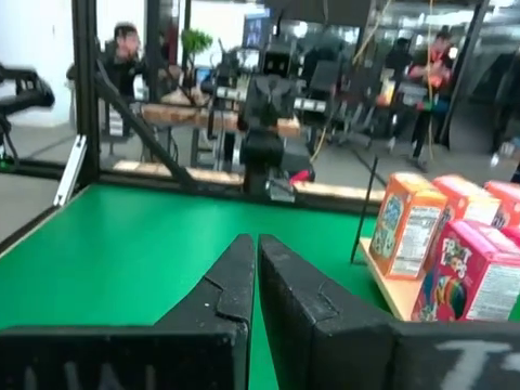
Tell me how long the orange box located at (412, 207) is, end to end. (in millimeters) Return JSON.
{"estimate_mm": 134}

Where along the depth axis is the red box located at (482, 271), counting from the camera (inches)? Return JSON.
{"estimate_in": 11.1}

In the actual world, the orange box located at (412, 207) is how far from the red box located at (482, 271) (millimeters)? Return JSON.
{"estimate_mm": 137}

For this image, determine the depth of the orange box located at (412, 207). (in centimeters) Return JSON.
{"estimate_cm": 41.0}

